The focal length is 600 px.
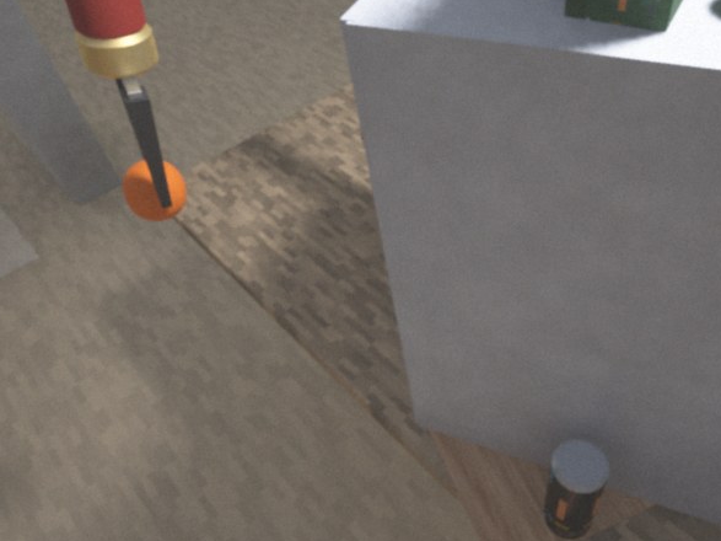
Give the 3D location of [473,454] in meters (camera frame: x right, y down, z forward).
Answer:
(0.136, 0.220, 0.710)

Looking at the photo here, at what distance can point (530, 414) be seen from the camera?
2.014 feet

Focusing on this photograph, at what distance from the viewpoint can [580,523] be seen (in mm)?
586

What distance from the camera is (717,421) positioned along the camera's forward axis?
0.48 m

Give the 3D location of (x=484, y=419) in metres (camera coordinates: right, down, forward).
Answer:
(0.140, 0.167, 0.664)

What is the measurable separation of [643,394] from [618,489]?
20.2 centimetres

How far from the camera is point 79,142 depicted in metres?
2.17

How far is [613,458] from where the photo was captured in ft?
1.98

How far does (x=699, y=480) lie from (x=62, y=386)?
1.65 metres

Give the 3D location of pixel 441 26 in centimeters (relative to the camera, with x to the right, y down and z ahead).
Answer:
(4.9, -14.5, 35.7)

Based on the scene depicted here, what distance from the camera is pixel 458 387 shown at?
638mm

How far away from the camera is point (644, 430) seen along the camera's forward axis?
0.54 metres

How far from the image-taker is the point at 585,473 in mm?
538

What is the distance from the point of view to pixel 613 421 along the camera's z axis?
21.83 inches
